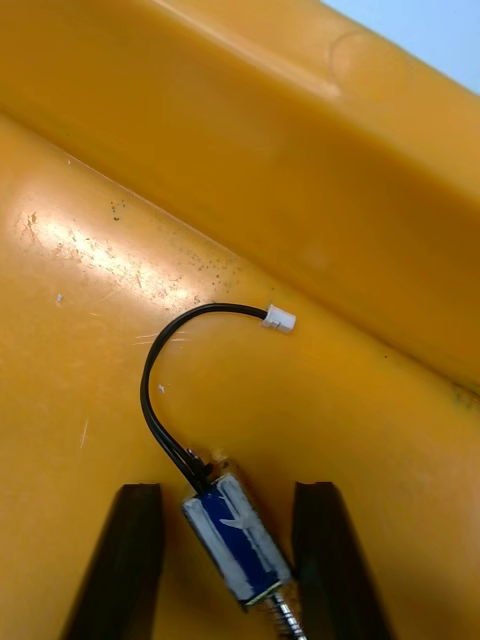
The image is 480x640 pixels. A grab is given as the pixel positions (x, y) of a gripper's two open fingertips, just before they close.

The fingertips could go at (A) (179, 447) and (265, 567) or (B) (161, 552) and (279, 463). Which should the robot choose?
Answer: B

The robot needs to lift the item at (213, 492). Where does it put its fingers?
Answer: [[149, 534], [271, 449]]

